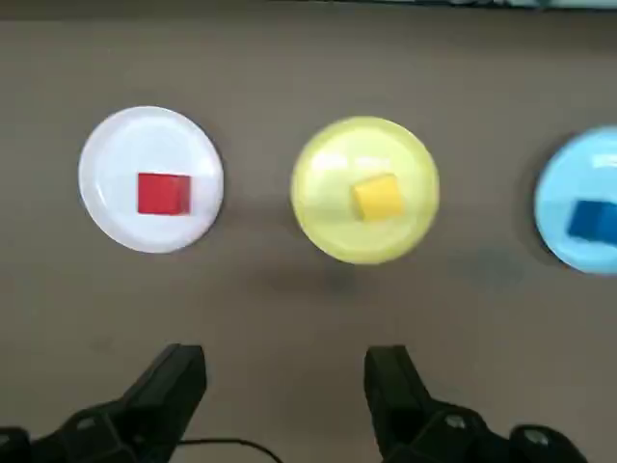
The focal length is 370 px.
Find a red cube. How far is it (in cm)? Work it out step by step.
Pixel: (162, 192)
Edge pixels: (138, 193), (189, 195)
Apparent size = sqrt((189 - 138)^2 + (195 - 193)^2) = 51 px
Actual size ≈ 5.9 cm
Depth = focal length * actual size / apparent size = 370 * 5.9 / 51 = 42.8 cm
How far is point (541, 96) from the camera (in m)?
0.47
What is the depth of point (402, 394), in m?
0.10
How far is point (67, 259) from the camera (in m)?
0.51
